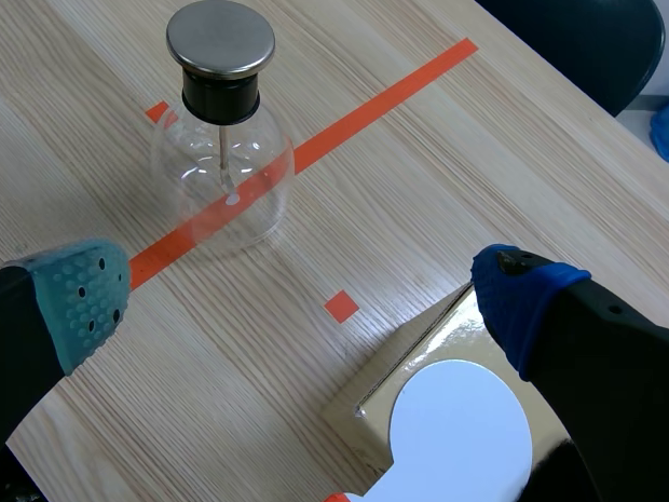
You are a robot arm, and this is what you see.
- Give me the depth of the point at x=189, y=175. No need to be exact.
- 25 cm, roughly.
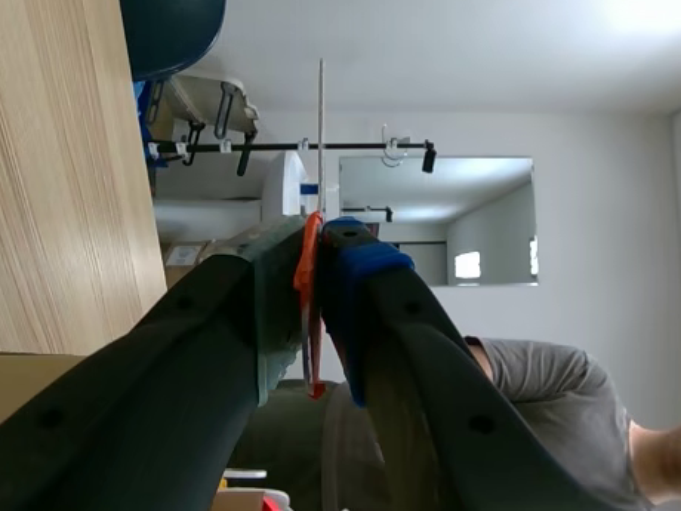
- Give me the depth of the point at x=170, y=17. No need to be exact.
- 50 cm, roughly.
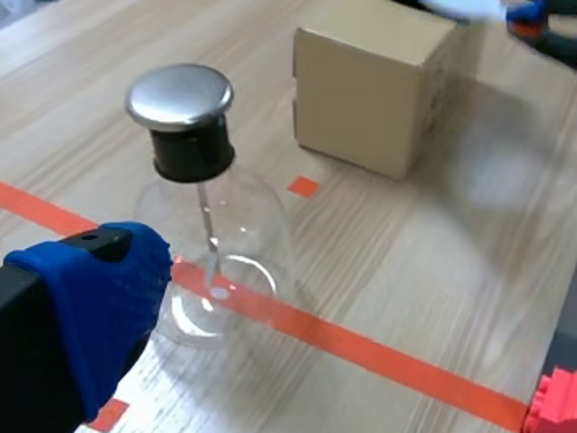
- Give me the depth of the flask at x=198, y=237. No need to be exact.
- 34 cm, roughly.
